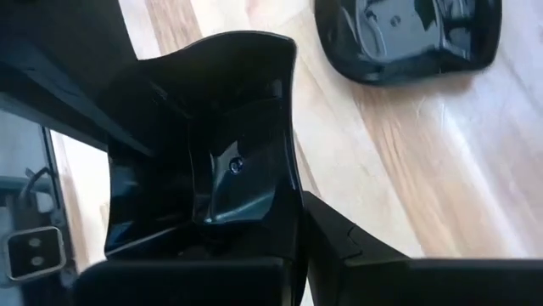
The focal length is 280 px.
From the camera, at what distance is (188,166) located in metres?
0.134

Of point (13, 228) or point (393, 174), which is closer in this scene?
point (393, 174)

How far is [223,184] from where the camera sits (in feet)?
0.432

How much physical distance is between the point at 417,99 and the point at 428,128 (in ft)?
0.059

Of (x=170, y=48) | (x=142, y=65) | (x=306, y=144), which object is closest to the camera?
(x=142, y=65)

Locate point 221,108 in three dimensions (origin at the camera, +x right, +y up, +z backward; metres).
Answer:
(-0.023, 0.022, -0.126)

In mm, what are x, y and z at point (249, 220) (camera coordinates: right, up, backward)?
(-10, -29, -123)

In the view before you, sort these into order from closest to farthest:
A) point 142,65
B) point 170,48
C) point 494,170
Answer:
point 142,65 < point 494,170 < point 170,48

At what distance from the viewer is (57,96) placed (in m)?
0.091

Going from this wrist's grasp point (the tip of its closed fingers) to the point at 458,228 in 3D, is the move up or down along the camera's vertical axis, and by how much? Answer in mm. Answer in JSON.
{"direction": "down", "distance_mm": 20}

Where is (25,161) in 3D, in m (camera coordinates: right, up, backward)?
(-0.301, -0.007, -0.333)

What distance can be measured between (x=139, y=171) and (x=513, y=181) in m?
0.178

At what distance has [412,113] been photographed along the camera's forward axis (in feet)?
0.515

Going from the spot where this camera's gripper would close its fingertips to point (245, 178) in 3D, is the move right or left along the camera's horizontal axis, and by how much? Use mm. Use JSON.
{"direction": "left", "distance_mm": 23}

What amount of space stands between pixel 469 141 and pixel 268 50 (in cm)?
12.0

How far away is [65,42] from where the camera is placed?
8.5 cm

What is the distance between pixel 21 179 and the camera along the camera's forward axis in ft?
0.996

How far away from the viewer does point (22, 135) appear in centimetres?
34.5

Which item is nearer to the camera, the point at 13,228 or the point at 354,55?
the point at 354,55

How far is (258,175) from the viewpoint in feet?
0.403

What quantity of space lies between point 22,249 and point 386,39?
34.9 centimetres

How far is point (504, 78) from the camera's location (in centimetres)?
13.9

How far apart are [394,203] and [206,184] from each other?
107mm

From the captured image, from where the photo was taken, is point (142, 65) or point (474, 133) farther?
point (474, 133)

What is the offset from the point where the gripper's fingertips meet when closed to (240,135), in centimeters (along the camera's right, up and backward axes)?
(-2.5, 2.8, -1.7)

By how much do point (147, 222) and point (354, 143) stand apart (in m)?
0.122

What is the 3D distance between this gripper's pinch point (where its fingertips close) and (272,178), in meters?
0.017
